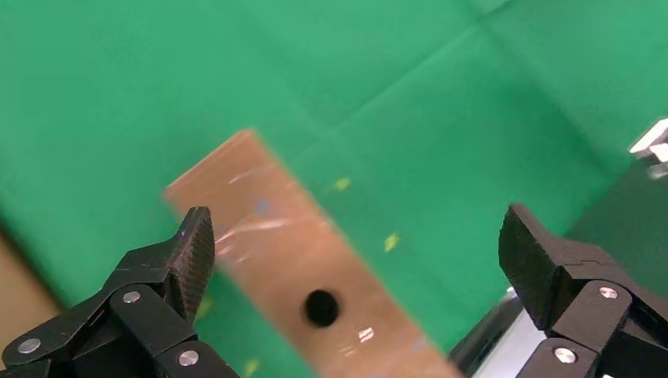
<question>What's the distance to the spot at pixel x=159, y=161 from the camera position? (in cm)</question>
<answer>42.3</answer>
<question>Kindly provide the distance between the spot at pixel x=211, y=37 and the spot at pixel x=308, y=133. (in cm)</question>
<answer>13.9</answer>
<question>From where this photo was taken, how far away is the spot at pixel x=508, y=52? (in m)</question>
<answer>0.550</answer>
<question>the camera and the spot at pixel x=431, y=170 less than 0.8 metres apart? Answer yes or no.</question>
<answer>Yes</answer>
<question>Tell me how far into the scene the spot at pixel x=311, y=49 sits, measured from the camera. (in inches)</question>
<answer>19.0</answer>
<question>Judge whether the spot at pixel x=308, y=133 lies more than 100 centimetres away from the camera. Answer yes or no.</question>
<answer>No</answer>
